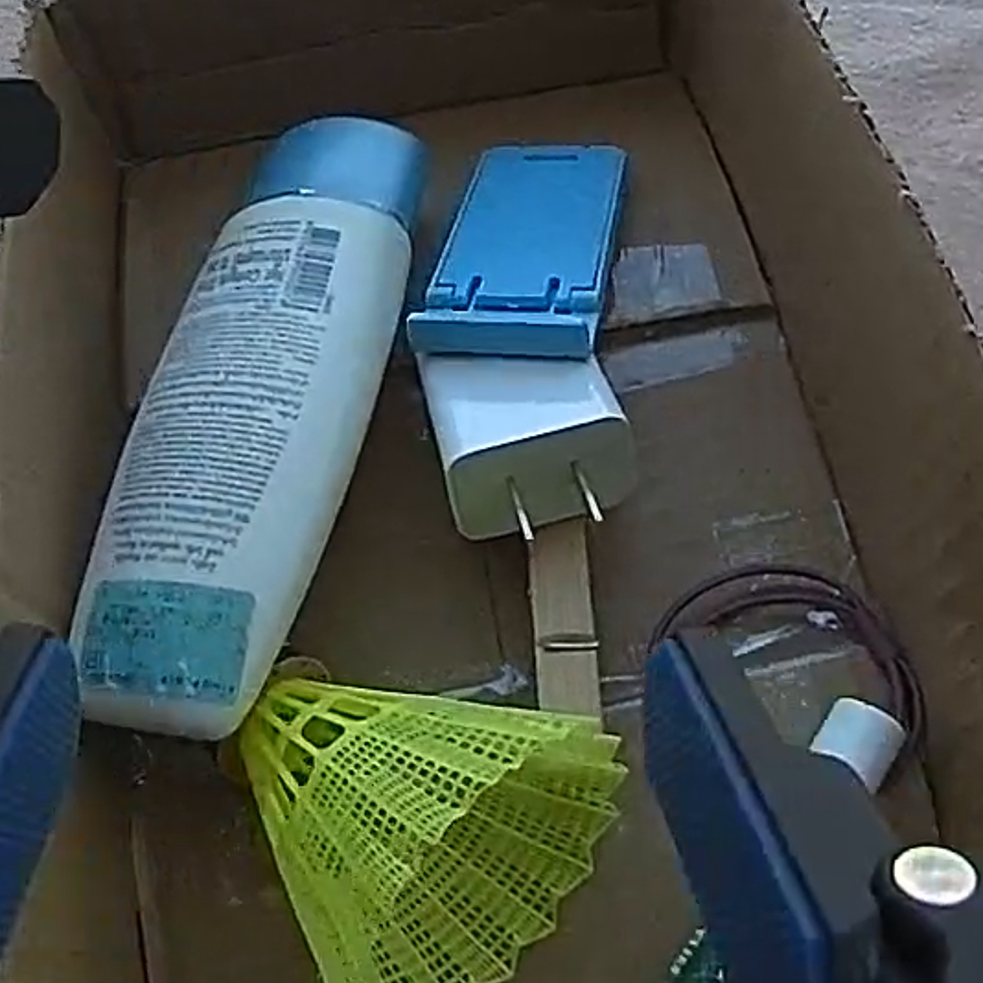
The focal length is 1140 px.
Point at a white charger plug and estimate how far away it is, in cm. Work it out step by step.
Location: (527, 442)
Endpoints: (439, 452), (624, 417)
Size in pixels = sqrt((624 - 439)**2 + (452 - 417)**2) = 188 px
Physical size ~ 3.4 cm
Depth = focal length * physical size / size in pixels = 1140 * 3.4 / 188 = 20.6 cm
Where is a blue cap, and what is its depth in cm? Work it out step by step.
Location: (341, 164)
Endpoints: (266, 154), (424, 180)
Size in pixels = sqrt((424 - 266)**2 + (180 - 154)**2) = 160 px
Physical size ~ 3.6 cm
Depth = focal length * physical size / size in pixels = 1140 * 3.6 / 160 = 25.6 cm
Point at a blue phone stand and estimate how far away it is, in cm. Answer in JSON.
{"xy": [527, 249], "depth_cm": 23.8}
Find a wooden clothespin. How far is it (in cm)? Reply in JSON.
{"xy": [564, 608], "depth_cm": 20.6}
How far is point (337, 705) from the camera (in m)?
0.18
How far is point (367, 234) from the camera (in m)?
0.23
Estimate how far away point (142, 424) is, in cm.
21.5
